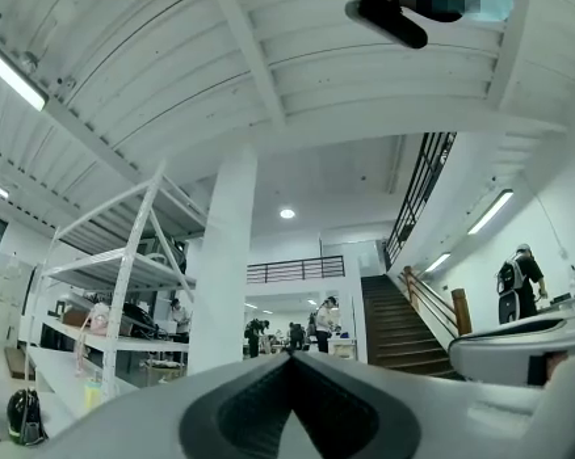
Along the camera's viewing axis, point x=200, y=156 is one hundred ninety-eight centimetres out.
The range from the camera to point x=284, y=130 is one hundred seventy centimetres.
Between point x=180, y=161 and point x=431, y=257, the nearer to the camera turns out to be point x=180, y=161.
distance from point x=180, y=161 to point x=104, y=278 is roughly one hundred forty-five centimetres
As for point x=104, y=278 and point x=403, y=349, the farther away is point x=403, y=349.
Relative to the camera, point x=243, y=264 sits at a depth of one hundred twenty-nine centimetres.
A string stretched from point x=200, y=156 to point x=243, y=264 would measure one hundred thirty-eight centimetres.
